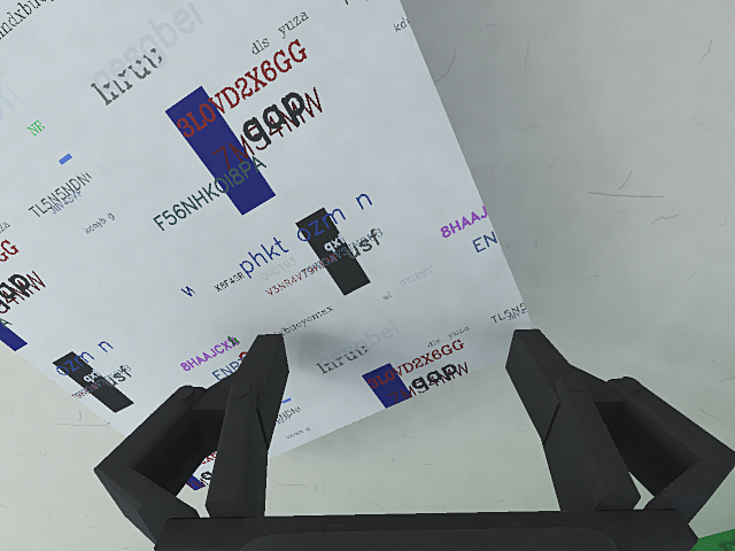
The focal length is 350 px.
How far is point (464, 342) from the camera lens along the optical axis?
5.12 inches

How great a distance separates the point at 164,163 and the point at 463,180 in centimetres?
8.6

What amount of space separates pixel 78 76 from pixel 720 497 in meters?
0.399

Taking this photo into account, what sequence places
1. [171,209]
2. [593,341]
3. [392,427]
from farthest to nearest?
[392,427]
[593,341]
[171,209]

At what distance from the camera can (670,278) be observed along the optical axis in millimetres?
158

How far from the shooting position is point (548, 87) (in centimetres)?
12.2

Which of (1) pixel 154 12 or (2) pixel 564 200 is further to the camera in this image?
(2) pixel 564 200

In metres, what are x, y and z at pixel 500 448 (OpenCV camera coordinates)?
(0.078, 0.102, 0.204)

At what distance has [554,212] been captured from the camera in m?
0.142

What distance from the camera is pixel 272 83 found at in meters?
0.091

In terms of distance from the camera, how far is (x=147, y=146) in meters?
0.096

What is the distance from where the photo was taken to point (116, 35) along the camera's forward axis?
8.5cm

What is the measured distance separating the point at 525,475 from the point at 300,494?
141mm

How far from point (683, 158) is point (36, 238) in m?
0.228

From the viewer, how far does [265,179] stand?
3.99 inches

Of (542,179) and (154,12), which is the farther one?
(542,179)

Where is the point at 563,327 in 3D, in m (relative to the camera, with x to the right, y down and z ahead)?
(0.095, 0.025, 0.168)
